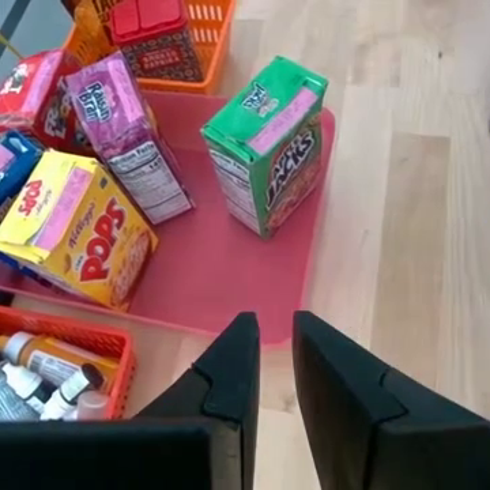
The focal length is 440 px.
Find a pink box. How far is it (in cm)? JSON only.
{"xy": [124, 129], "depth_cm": 27.5}
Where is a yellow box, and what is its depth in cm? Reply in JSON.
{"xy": [76, 223], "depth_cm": 26.8}
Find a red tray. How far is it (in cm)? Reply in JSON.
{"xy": [15, 374], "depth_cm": 30.1}
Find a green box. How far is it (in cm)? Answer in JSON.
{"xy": [264, 143], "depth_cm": 26.0}
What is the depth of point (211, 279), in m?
0.361
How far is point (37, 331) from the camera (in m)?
0.335
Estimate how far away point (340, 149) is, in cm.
38.9
